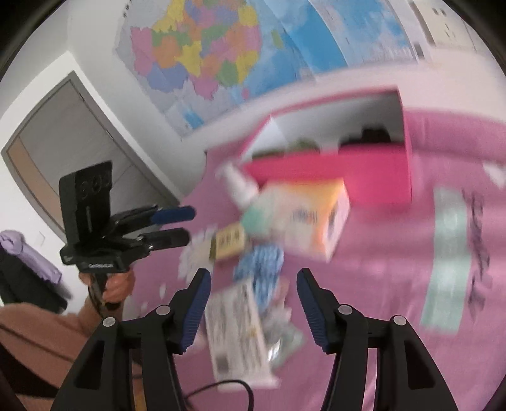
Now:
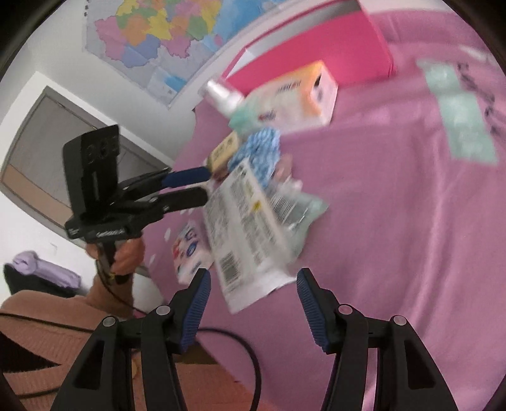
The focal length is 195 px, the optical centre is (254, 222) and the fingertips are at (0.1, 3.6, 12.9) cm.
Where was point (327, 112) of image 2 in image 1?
[332, 247]
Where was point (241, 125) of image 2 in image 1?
[251, 228]
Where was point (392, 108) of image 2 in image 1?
[390, 262]
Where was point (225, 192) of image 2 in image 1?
[227, 306]
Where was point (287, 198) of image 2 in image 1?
[277, 325]
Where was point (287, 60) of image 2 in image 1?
[311, 170]
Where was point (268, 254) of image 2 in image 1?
[254, 366]
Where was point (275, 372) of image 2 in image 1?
out of view
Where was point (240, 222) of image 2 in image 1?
[237, 339]
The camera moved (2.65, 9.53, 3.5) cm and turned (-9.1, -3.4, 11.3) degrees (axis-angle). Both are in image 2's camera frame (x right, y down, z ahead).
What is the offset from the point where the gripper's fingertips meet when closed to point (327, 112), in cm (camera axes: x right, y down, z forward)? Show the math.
Match in image 1: (332, 247)
Lens distortion: too large to triangulate
Depth: about 17.7 cm
Right of the camera: about 7.9 cm
Down from the camera: about -12.0 cm
Offset = (right, down, depth) - fingertips = (7.9, -12.0, 17.7) - (0.1, 3.6, 12.9) = (7.8, -15.6, 4.8) cm
Between the fingers? no
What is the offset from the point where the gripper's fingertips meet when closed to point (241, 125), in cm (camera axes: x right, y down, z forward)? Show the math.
Match in image 1: (251, 228)
Lens distortion: too large to triangulate
Depth: about 24.4 cm
Right of the camera: about -1.8 cm
Down from the camera: about -13.3 cm
Offset = (right, down, depth) - fingertips = (-1.8, -13.3, 24.4) - (0.1, 3.6, 12.9) = (-1.9, -16.9, 11.5) cm
Between the fingers? no
